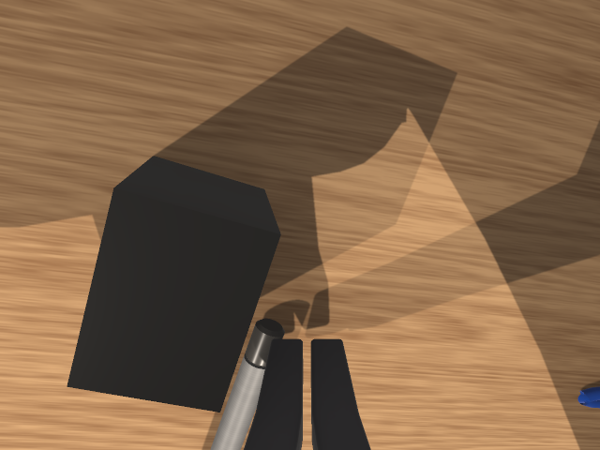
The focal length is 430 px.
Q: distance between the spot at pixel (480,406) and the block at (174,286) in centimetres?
11.8
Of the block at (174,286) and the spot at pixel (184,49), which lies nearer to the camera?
block at (174,286)
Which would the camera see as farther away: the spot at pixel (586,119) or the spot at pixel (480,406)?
spot at pixel (480,406)
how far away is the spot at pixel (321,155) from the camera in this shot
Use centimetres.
11.0
